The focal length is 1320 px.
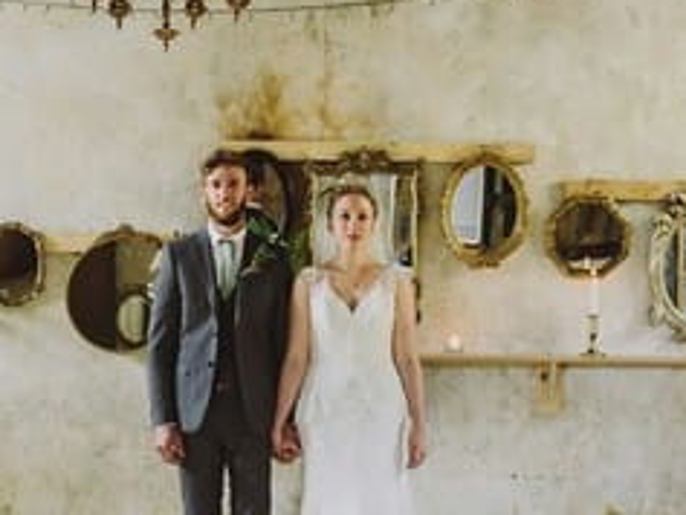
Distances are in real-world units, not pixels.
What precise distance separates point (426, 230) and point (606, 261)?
0.72 meters

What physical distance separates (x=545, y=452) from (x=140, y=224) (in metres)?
1.86

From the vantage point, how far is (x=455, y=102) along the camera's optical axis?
5.28 metres

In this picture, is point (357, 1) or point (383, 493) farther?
point (357, 1)

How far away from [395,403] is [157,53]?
5.74 ft

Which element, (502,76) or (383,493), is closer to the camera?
(383,493)

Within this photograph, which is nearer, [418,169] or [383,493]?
[383,493]

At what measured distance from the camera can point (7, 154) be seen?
5190 millimetres

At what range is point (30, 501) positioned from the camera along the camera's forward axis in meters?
5.23

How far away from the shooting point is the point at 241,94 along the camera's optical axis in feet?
17.2

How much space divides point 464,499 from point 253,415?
1182 millimetres

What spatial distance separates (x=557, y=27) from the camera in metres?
5.31

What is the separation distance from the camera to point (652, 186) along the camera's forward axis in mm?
5269

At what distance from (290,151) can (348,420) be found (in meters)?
1.21

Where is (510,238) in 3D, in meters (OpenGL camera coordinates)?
(0.66, 0.07, -5.22)

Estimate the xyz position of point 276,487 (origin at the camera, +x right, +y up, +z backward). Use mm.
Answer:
(-266, -915, -5250)

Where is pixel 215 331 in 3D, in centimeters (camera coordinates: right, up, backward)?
(-44, -25, -451)

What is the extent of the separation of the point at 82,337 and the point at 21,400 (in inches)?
14.0

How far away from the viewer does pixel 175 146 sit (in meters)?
5.22

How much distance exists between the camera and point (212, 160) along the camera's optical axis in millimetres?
4570

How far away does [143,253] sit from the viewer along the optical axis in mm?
5203
